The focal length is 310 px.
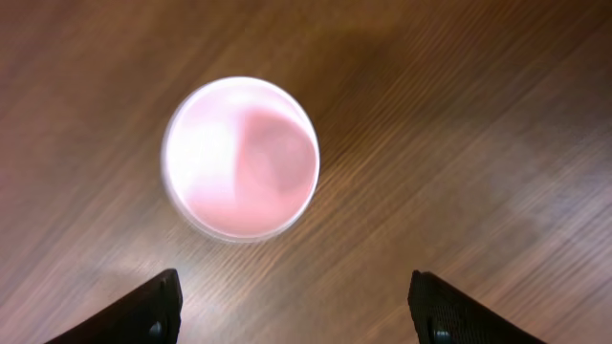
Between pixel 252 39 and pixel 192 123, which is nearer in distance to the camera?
pixel 192 123

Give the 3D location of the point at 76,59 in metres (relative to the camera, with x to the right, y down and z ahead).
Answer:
(-0.186, -0.091, 0.252)

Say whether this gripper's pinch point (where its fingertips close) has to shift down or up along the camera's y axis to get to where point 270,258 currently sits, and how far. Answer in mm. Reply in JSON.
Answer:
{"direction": "down", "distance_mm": 31}

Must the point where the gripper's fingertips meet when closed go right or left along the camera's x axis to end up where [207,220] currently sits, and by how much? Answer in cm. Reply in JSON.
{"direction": "left", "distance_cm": 4.7}

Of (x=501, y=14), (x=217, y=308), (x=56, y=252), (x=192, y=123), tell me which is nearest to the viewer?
(x=192, y=123)

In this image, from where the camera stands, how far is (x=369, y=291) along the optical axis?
22.2 centimetres

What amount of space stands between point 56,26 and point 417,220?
324mm

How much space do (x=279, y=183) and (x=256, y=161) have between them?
24mm

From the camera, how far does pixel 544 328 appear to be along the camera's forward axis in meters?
0.205

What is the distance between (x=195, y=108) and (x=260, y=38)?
0.328 ft

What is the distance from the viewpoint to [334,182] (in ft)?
0.731

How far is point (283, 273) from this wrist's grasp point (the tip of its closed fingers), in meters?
0.144

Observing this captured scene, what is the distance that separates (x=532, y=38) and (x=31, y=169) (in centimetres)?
39.6

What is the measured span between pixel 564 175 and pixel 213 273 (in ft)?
0.835

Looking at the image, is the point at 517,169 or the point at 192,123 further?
the point at 517,169

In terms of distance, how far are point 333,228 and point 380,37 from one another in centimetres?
13.8

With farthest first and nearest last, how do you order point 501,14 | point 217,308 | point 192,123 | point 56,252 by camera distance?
point 56,252, point 217,308, point 501,14, point 192,123

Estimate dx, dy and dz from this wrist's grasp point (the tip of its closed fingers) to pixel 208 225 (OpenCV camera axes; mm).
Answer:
(-45, -9, 54)

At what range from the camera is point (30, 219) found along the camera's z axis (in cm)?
26.5

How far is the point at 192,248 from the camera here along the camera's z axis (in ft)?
0.796

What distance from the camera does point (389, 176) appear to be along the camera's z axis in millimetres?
217

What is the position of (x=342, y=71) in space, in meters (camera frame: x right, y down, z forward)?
(0.028, -0.070, 0.219)

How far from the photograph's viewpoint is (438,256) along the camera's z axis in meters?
0.214

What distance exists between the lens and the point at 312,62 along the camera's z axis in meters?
0.222

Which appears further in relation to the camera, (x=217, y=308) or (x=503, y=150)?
(x=217, y=308)

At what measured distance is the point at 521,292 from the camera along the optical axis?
8.11 inches

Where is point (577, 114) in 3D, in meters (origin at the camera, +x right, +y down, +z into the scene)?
(0.175, -0.036, 0.196)
